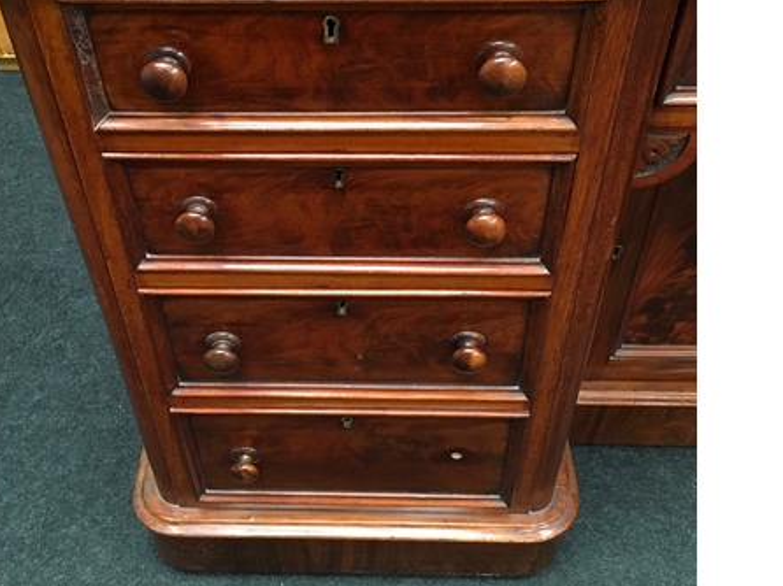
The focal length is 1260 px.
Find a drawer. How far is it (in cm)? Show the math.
Position in the image: (332, 55)
Edges: (79, 55), (574, 55)
Span in the image = 574 - 79 = 495 px
Actual span ≈ 37.0 cm
Distance = focal length × actual span / span in the image = 1260 × 37.0 / 495 = 94.2 cm
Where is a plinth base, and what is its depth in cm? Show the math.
Position in the image: (355, 534)
Edges: (141, 520), (559, 537)
Span in the image = √((559 - 141)² + (537 - 520)²) = 418 px
Actual span ≈ 42.0 cm
Distance = focal length × actual span / span in the image = 1260 × 42.0 / 418 = 126.6 cm
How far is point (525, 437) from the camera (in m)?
1.177
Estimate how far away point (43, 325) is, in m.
1.608
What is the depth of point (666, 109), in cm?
104.3
